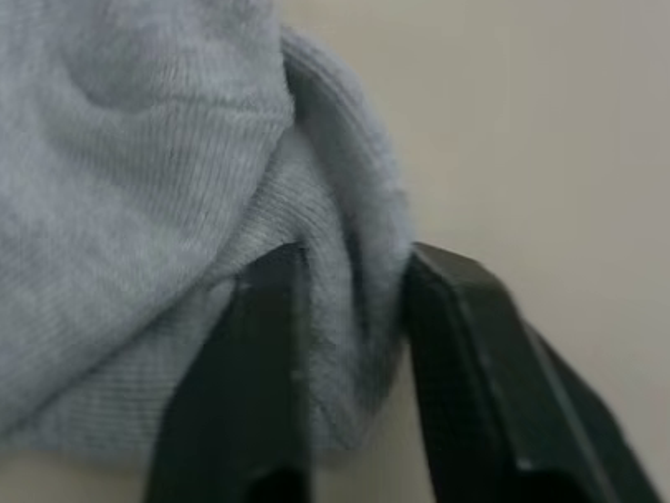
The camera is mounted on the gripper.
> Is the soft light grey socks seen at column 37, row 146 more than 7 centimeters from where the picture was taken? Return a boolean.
true
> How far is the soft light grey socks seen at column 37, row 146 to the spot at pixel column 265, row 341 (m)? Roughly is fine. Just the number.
0.05
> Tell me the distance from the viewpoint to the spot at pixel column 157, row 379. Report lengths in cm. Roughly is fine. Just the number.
9
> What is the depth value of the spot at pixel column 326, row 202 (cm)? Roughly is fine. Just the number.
10
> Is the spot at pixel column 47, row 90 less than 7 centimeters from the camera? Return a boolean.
false
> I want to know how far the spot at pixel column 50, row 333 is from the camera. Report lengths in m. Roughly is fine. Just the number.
0.08
